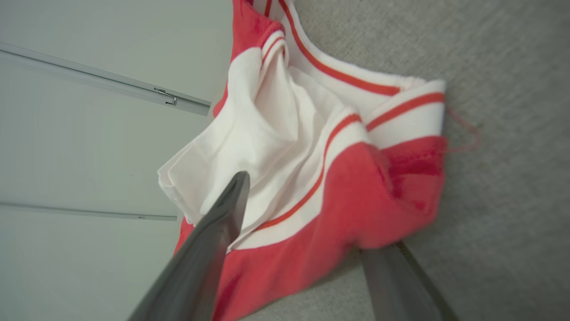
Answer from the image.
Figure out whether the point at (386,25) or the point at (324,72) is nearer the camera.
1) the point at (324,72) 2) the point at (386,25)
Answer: 2) the point at (386,25)
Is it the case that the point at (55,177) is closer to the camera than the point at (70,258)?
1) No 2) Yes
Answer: 2) Yes
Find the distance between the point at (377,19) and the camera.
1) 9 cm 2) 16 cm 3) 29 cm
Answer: 1) 9 cm
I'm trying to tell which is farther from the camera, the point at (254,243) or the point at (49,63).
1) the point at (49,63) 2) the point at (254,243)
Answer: 1) the point at (49,63)
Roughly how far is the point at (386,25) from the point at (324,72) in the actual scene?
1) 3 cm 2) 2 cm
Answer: 1) 3 cm
